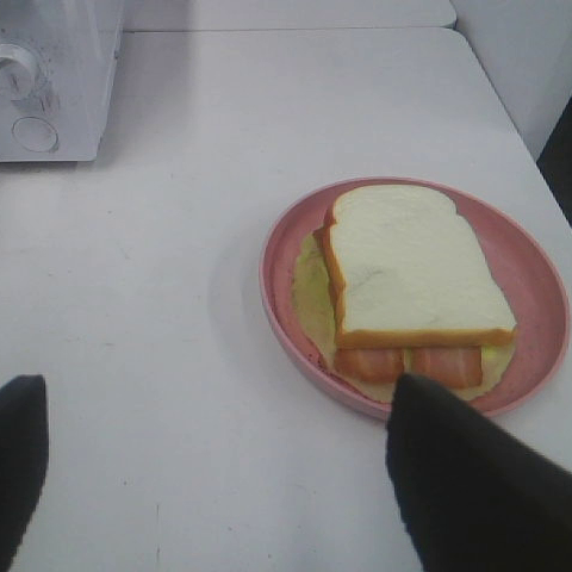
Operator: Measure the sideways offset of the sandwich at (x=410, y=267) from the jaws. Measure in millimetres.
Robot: right 131 mm
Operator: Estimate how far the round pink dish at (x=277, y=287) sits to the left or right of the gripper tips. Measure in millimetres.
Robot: right 47 mm
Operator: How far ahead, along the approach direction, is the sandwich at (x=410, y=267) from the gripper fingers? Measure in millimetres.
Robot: around 263 mm
